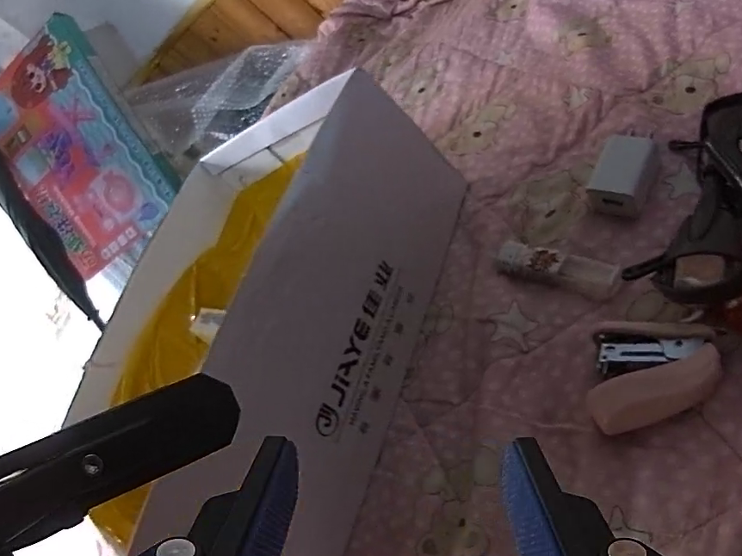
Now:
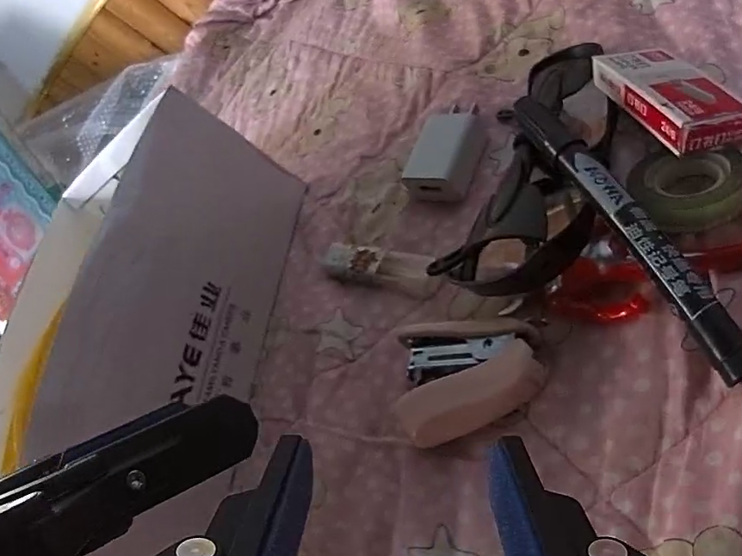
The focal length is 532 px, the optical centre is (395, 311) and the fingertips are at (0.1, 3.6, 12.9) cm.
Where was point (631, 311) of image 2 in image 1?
out of view
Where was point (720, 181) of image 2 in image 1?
out of view
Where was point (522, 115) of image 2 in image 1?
[713, 151]
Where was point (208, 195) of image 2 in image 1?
[389, 178]
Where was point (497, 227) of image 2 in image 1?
[700, 243]
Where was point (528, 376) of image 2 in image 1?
[712, 377]
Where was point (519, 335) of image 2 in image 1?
[707, 340]
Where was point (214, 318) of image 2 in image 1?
[384, 297]
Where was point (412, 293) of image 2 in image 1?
[589, 295]
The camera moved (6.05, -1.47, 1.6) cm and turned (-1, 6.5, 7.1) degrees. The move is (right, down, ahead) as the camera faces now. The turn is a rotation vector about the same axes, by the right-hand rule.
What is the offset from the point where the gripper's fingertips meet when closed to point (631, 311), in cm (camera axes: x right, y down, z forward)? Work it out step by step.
Same point in image 1: out of view, so can't triangulate
Estimated depth ≈ 17.4 cm
Right of the camera ≈ 8.3 cm
Down from the camera ≈ 0.0 cm
Offset = (right, down, depth) - fingertips = (8.3, 0.0, 17.4) - (0.1, 3.6, 12.9) = (8.2, -3.6, 4.5) cm
Between the fingers? no
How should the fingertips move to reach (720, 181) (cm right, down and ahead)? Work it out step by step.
Same point in image 1: out of view, so can't triangulate
Estimated depth ≈ 15.7 cm
Right of the camera ≈ 11.4 cm
Down from the camera ≈ -4.6 cm
Offset = (right, down, depth) - fingertips = (11.4, -4.6, 15.7) - (0.1, 3.6, 12.9) = (11.3, -8.2, 2.8) cm
Between the fingers? no
